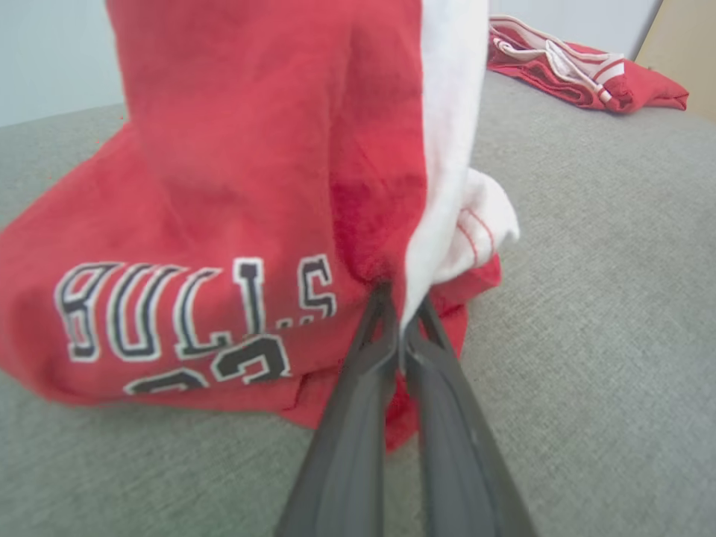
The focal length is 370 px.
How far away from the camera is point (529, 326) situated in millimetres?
133

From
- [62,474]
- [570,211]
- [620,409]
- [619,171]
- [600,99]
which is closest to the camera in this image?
[62,474]

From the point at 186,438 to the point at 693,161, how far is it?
15.07 inches

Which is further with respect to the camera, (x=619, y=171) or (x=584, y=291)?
(x=619, y=171)

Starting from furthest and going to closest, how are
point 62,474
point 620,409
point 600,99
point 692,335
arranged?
point 600,99
point 692,335
point 620,409
point 62,474

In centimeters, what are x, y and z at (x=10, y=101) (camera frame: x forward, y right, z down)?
(24.7, -23.0, -11.1)

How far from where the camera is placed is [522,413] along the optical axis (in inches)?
4.32

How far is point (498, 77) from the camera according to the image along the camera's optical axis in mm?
348

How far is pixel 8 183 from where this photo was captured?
158 millimetres

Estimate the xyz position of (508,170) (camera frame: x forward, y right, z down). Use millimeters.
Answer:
(208, 88, -58)

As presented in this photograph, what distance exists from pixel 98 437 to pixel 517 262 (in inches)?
6.15

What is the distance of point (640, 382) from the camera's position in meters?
0.12

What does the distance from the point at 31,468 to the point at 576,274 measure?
0.19 meters

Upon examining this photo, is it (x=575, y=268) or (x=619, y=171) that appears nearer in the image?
(x=575, y=268)

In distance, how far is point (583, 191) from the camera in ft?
0.67

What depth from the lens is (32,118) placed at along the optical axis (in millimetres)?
234

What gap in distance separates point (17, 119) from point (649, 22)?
4.083ft

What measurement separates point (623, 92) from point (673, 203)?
0.14 m

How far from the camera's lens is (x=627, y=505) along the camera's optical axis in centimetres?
9.6

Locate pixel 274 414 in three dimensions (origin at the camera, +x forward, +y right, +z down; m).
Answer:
(0.101, -0.024, 0.041)

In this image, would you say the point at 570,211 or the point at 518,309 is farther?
the point at 570,211

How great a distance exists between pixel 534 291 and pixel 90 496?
0.15 metres

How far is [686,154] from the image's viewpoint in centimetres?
27.6
